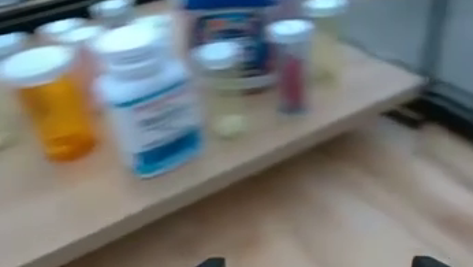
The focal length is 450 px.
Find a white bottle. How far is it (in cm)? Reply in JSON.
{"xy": [144, 88], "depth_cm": 25.2}
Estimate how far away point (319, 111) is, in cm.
33.8
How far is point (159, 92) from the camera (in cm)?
25.6
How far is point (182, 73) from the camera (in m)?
0.262
